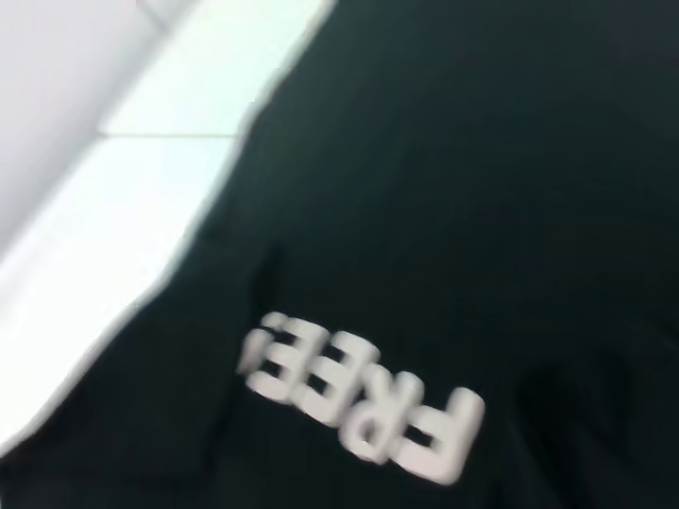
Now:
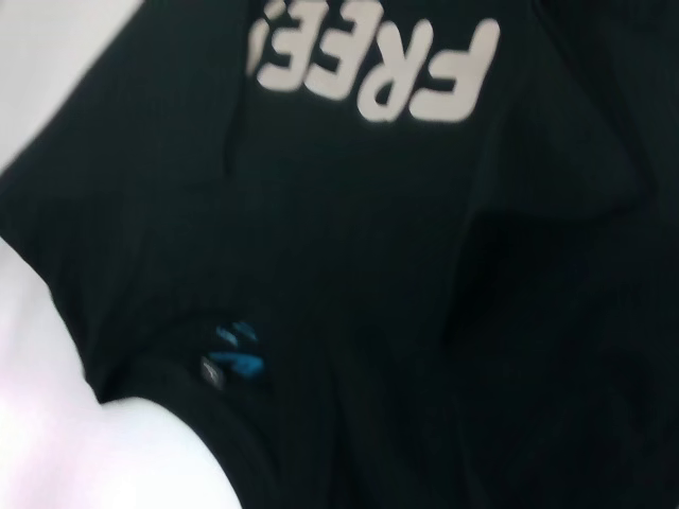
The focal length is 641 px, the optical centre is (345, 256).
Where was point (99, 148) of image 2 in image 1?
[75, 416]
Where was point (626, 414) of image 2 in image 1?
out of view
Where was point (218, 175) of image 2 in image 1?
[192, 476]
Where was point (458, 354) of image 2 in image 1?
out of view
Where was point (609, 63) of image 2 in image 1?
[581, 464]
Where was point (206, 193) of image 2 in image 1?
[176, 493]
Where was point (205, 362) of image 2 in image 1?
out of view
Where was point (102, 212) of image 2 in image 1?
[62, 488]
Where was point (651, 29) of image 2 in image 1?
[619, 441]
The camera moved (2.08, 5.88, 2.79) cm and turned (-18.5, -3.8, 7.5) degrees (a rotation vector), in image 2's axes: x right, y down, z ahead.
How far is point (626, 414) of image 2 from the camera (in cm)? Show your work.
Match in image 1: out of view, so can't triangulate
Depth by eye ≈ 21.8 cm
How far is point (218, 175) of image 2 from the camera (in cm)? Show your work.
Match in image 1: (192, 476)
Lens distortion: small
With the camera's turn undone = (192, 476) rotated by (18.5, 3.8, -7.5) degrees = (259, 274)
Parallax in y = 274 - 175 = 99 px
Pixels from centre = 274 - 256 = 18 px
Depth = (focal length * move down - pixels from centre * move ahead) / parallax = (641 * 5.88 - 18 * 2.79) / 99 = (3769.08 - 50.22) / 99 = 3718.86 / 99 = 37.6 cm
